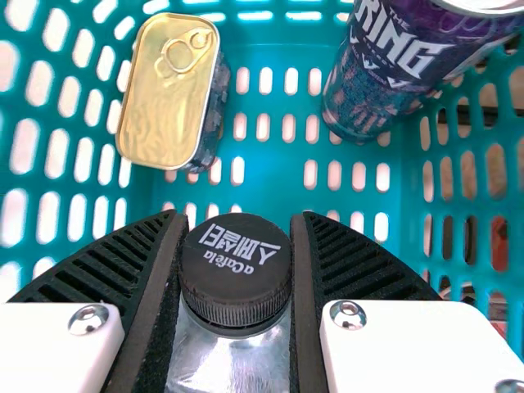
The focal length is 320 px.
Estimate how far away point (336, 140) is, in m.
0.24
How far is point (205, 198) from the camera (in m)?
0.25
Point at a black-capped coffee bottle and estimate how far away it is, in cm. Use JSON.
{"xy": [235, 266], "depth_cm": 10.3}
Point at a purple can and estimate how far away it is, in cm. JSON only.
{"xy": [377, 78], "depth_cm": 13.9}
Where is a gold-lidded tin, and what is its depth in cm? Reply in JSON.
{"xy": [164, 94], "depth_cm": 20.5}
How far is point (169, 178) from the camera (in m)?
0.25
